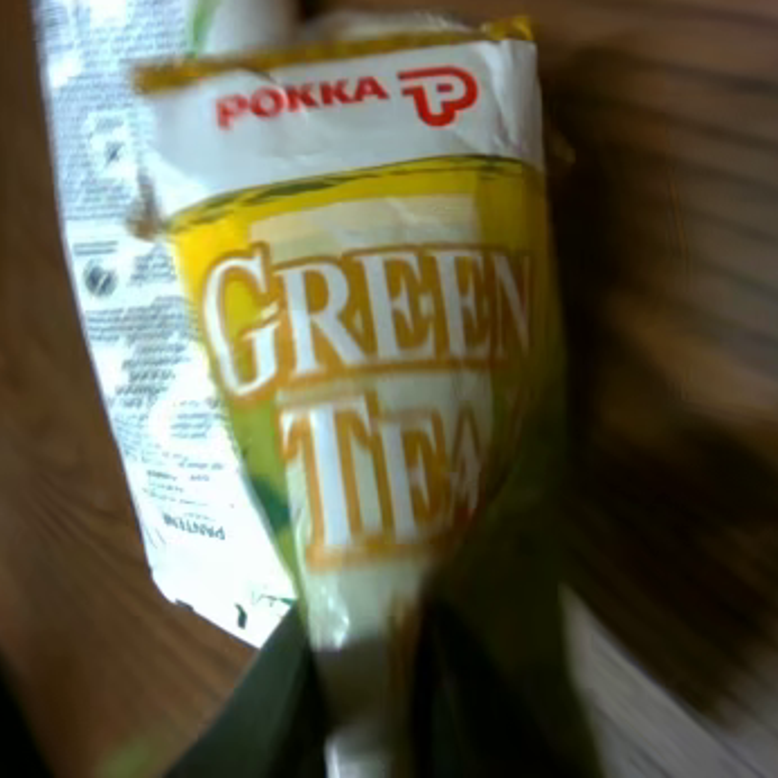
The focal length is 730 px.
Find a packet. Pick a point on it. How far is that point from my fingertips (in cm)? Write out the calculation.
Where the fingertips would meet: pixel (369, 637), depth ≈ 9.5 cm
Packet: pixel (345, 160), depth ≈ 8.6 cm
Ahead = object depth - fingertip depth = 8.6 - 9.5 = -0.9 cm
Right of the fingertips ≈ -0.3 cm
Down from the fingertips ≈ -6.0 cm
Straight-line distance = sqrt(ahead^2 + right^2 + down^2) = sqrt((-0.9)^2 + (-0.3)^2 + (-6.0)^2) = 6.1 cm
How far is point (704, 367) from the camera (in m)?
0.117
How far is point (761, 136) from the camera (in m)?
0.105
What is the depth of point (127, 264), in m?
0.161
